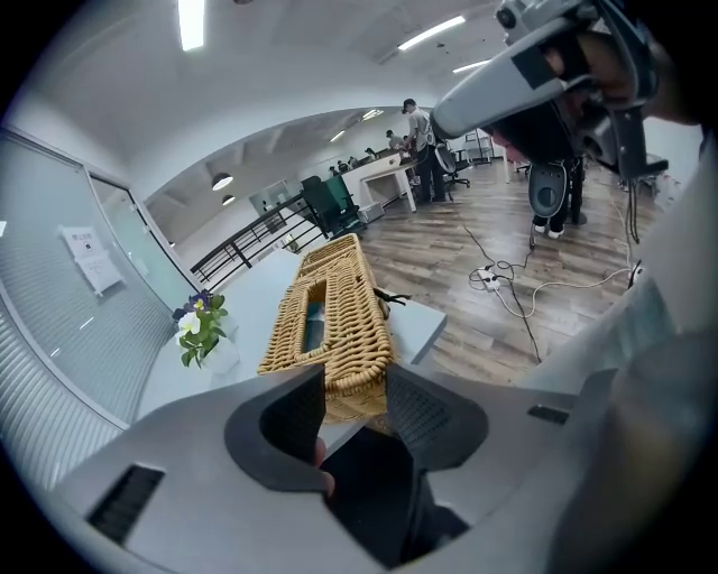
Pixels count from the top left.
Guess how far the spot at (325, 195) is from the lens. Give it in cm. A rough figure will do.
243 cm
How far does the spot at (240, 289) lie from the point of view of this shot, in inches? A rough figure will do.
26 in
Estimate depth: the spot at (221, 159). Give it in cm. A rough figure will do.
292 cm
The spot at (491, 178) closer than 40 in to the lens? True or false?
false
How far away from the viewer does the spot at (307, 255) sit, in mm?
365 mm
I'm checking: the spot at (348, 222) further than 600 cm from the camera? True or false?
false
